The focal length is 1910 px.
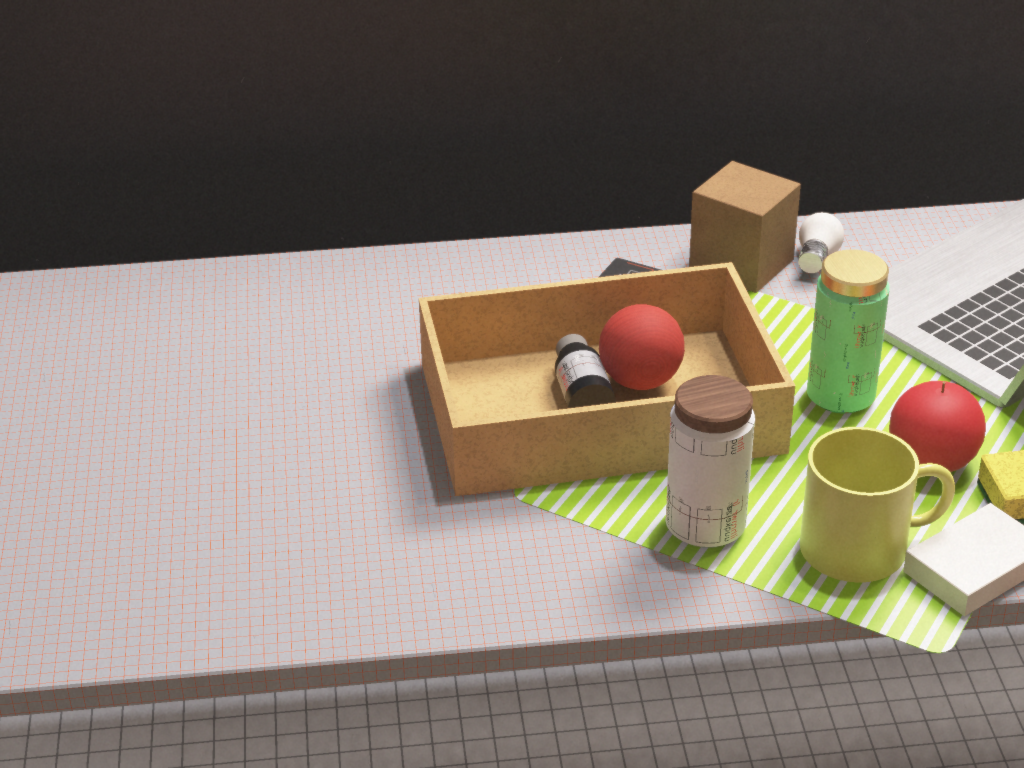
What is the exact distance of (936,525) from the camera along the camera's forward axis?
1614 millimetres

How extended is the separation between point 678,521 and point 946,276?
48.3cm

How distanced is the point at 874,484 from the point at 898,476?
0.098 feet

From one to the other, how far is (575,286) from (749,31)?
472mm

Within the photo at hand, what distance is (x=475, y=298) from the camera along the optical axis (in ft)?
5.805

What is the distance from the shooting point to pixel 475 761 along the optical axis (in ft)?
7.577

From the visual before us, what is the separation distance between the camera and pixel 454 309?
69.77 inches

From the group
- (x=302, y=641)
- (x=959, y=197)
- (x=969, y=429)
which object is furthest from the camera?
(x=959, y=197)

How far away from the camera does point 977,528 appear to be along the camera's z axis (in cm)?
157.4

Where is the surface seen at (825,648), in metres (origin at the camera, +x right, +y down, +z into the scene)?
(0.404, 0.341, 2.458)

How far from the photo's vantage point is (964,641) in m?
2.465

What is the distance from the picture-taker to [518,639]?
59.48 inches

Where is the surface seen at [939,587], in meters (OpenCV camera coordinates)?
(0.344, 0.164, 1.536)

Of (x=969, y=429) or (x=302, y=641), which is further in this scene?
(x=969, y=429)

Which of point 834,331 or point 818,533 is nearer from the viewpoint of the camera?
point 818,533

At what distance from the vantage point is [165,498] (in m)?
1.656

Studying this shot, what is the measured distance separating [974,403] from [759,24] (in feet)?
2.034

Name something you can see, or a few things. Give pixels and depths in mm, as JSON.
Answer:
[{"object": "bulb", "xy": [819, 240], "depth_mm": 1914}, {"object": "jar", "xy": [848, 331], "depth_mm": 1679}]
